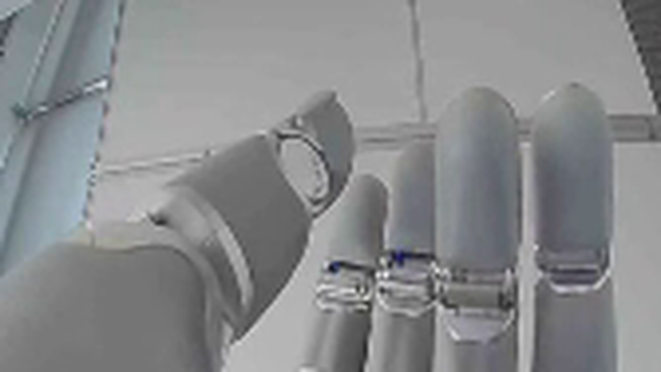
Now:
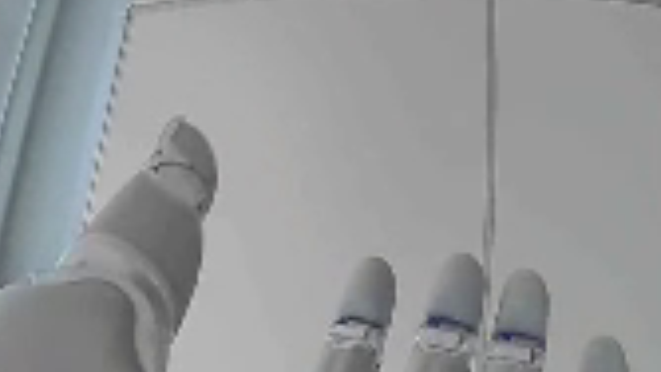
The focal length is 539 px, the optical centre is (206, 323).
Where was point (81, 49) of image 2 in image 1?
[43, 217]
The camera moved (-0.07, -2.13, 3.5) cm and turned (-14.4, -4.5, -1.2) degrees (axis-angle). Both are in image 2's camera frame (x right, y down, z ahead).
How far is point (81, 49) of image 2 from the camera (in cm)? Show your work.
In image 1: (43, 217)
Lens distortion: too large to triangulate
Estimated depth ≈ 178.3 cm
